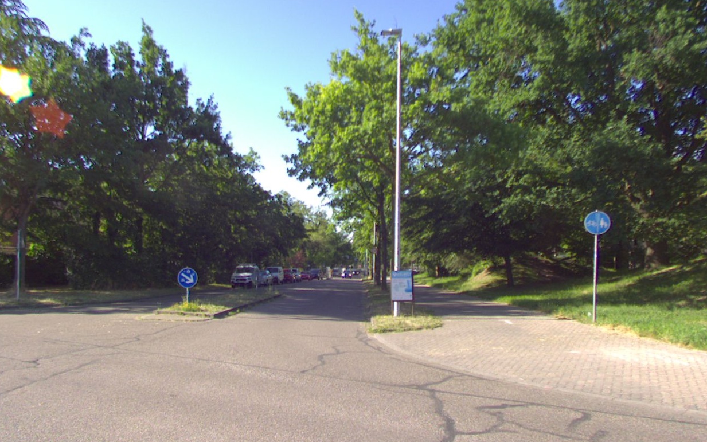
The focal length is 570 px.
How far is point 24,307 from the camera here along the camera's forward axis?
19939 mm

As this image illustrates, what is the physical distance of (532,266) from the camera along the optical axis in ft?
137

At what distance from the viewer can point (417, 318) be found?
17.1 meters

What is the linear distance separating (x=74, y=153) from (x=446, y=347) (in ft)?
71.9

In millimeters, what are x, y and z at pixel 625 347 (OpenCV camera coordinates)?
(5120, 2350, 11310)

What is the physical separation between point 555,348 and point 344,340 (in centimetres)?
440

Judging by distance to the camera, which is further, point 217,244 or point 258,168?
point 258,168

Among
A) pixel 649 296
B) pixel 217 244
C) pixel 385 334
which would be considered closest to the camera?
pixel 385 334

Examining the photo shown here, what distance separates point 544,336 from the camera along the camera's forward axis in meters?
13.3

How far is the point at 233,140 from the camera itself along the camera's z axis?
122ft

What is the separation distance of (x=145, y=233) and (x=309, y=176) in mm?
14830

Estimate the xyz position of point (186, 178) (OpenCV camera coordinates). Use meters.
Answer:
(-11.42, -2.84, 38.22)

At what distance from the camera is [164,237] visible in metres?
34.8

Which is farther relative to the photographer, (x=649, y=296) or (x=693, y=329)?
(x=649, y=296)

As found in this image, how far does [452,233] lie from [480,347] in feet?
69.3

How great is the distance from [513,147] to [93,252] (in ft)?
65.5

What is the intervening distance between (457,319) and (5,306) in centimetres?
1592

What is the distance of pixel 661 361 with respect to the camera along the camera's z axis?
9.60 metres

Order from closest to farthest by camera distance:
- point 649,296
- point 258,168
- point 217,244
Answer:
1. point 649,296
2. point 217,244
3. point 258,168

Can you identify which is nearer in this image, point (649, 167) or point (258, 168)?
point (649, 167)

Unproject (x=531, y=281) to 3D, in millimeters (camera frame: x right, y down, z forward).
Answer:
(11298, 3801, 37881)

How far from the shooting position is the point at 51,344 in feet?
34.1

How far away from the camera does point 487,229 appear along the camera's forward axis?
111ft
